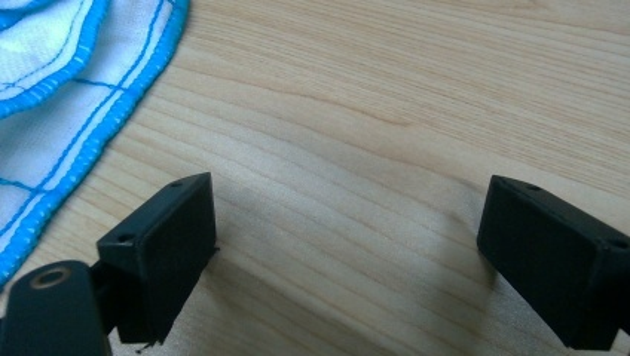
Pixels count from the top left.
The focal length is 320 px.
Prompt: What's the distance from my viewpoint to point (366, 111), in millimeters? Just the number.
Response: 124

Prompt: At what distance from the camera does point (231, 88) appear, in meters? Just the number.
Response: 0.129

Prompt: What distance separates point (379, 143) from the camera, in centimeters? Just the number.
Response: 11.7

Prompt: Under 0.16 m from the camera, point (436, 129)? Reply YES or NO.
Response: YES.

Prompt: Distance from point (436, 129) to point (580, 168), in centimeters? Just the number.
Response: 5.1

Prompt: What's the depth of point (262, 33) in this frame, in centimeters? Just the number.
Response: 14.4

